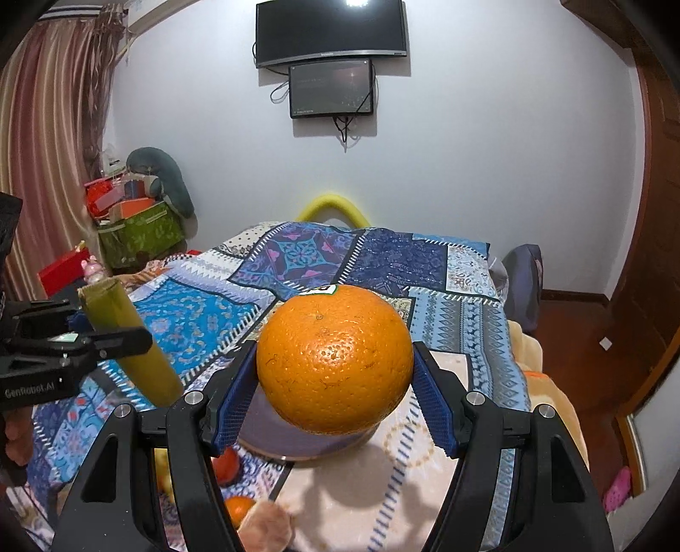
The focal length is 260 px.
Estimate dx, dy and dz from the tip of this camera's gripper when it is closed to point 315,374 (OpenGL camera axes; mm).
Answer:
(-6, 6, 45)

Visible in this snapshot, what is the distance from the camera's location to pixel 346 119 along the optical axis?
1071 mm

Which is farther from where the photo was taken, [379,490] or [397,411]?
[397,411]

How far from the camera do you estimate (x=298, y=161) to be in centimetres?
122.7

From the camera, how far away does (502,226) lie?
1.175 meters

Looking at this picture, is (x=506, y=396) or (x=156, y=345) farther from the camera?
(x=506, y=396)

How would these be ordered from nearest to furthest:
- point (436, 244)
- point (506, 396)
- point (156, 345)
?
point (156, 345), point (506, 396), point (436, 244)

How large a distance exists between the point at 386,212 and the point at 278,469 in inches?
49.09

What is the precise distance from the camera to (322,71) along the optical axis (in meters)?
0.907

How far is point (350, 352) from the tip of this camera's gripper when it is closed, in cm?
4.6

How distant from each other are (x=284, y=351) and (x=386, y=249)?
49.9cm

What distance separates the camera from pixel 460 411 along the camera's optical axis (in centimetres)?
6.6

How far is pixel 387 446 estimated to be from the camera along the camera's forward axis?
8.90 inches

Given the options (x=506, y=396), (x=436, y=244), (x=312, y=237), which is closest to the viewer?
(x=506, y=396)

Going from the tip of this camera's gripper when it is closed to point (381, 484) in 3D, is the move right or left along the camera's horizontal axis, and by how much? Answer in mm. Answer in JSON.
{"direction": "right", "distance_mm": 46}

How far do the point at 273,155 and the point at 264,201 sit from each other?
0.263m

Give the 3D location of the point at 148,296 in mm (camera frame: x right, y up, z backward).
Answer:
(-378, -30, -447)

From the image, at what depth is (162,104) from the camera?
3.671 feet

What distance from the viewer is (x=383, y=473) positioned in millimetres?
201

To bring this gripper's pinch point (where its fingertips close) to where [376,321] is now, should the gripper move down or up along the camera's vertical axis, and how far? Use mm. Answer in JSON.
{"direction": "up", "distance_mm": 22}

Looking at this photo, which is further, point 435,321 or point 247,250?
point 247,250

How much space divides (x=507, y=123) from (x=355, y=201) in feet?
2.983

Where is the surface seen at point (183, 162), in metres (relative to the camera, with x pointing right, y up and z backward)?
(-0.911, 0.731, -1.307)

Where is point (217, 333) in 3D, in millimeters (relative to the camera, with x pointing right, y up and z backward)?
(-181, -82, -383)

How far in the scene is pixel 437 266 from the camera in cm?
49.0

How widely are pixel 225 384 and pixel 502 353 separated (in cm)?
39.2

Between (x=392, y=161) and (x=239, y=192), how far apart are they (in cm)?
84.4
